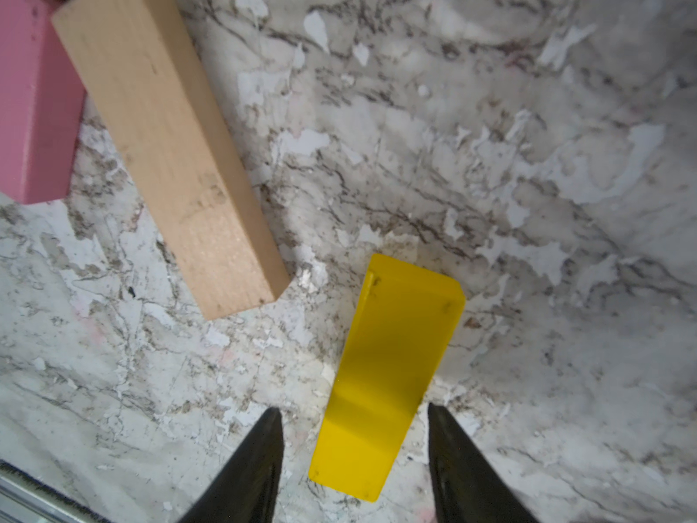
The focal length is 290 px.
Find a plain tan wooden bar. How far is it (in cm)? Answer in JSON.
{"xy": [126, 40], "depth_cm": 7.7}
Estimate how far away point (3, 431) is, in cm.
17.5
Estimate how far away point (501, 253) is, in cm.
9.2
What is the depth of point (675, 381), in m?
0.096
